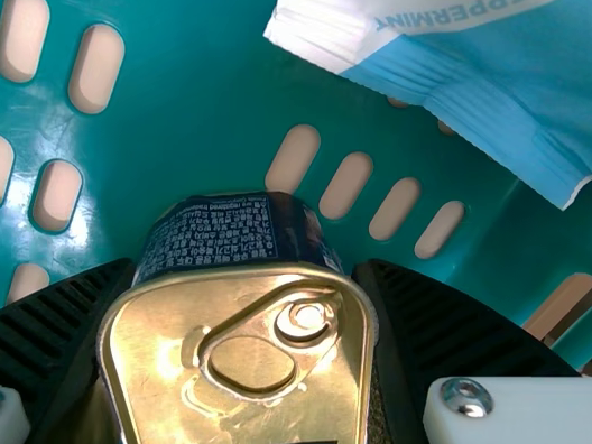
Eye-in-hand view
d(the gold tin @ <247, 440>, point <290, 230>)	5 cm.
